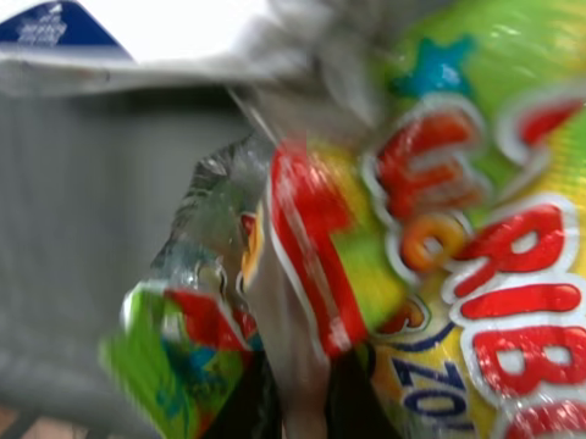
closest between the point at (324, 385) and the point at (217, 123):
the point at (324, 385)
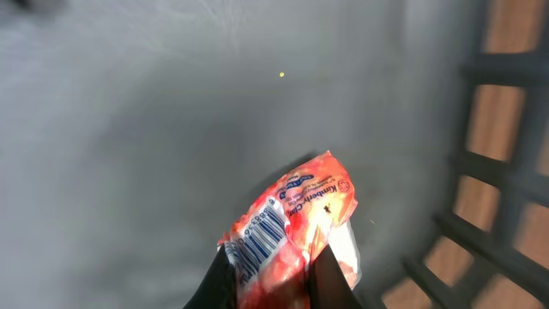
closest between the point at (385, 276) and the point at (412, 23):
the point at (412, 23)
